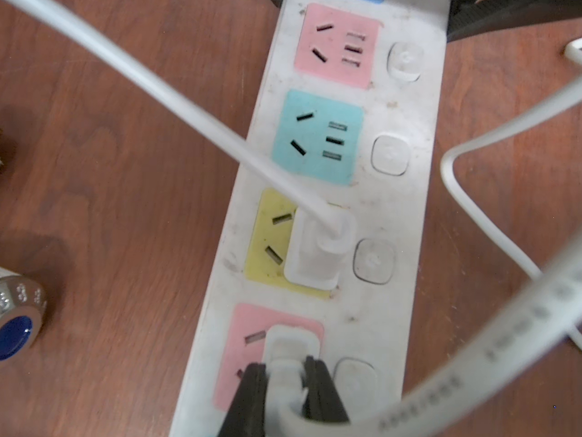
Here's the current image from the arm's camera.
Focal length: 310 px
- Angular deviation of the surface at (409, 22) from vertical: 85 degrees
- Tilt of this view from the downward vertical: 11 degrees
